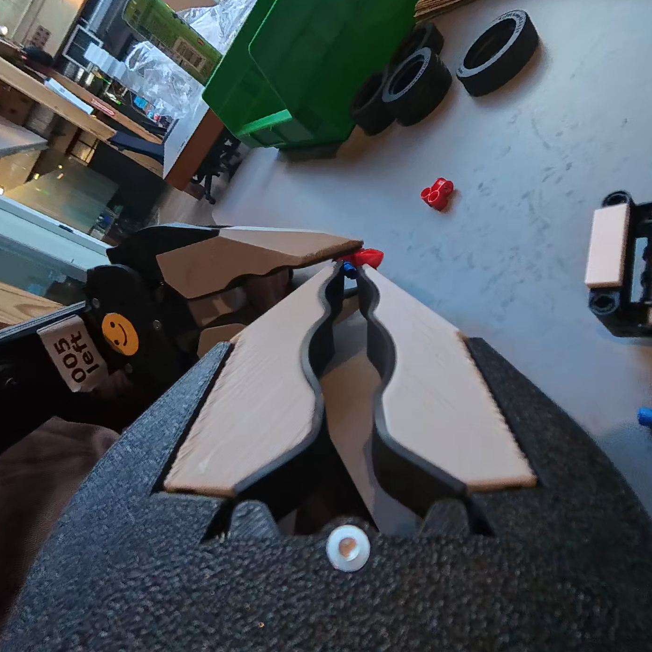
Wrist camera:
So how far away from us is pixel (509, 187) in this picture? 16.5cm.
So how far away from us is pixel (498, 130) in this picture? 18.4cm.
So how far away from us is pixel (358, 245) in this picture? 15.5cm.
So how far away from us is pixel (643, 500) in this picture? 9.3cm.
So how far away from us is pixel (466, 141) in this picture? 20.1cm.
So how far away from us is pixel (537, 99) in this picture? 17.2cm.
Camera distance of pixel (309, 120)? 30.1cm.
